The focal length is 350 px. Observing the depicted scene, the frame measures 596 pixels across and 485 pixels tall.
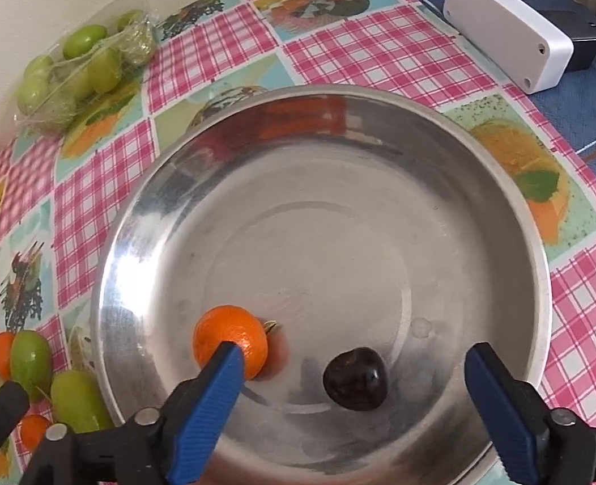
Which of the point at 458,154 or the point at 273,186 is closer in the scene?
the point at 458,154

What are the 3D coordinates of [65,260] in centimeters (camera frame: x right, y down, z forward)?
(-19.2, 1.3, 23.9)

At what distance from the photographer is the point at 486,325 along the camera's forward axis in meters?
0.142

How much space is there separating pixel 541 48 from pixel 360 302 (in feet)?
0.652

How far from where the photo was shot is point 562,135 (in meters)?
0.171

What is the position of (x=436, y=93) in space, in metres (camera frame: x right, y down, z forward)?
(0.090, -0.102, 0.205)

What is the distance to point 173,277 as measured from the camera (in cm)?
20.2

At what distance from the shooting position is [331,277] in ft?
0.586

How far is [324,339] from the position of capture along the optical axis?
16.8cm

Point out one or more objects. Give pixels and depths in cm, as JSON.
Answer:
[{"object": "orange", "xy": [221, 325], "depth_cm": 14.9}, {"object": "cherry", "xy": [356, 386], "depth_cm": 13.6}, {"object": "plate", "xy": [175, 169], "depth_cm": 20.0}]

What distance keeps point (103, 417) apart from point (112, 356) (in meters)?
0.041

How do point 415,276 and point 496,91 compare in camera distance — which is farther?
point 496,91

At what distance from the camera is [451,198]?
0.166m

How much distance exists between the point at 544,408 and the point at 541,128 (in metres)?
0.191

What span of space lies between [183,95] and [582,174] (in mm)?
301

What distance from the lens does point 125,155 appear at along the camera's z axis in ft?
0.846

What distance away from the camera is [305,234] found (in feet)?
0.627
